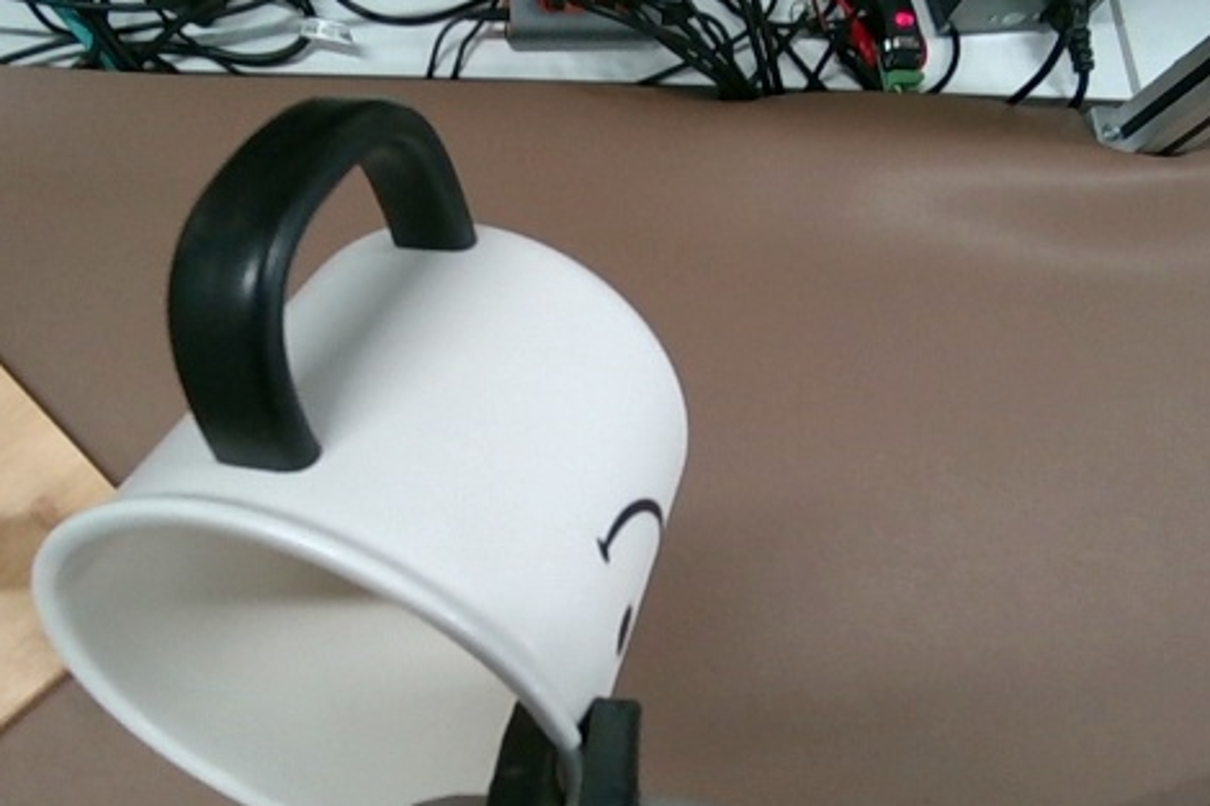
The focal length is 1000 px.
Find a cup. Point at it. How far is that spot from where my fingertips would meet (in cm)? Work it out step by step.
Where the fingertips would meet: at (573, 792), depth ≈ 16.4 cm
Cup: at (390, 534), depth ≈ 13.3 cm
Forward = object depth − fingertip depth = 13.3 − 16.4 = -3.1 cm
Right of the fingertips ≈ -2.3 cm
Down from the fingertips ≈ -4.6 cm
Straight-line distance = √(forward² + right² + down²) = √((-3.1)² + (-2.3)² + (-4.6)²) = 6.0 cm
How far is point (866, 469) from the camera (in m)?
0.578
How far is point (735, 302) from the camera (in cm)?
58.9
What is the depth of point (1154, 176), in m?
0.669
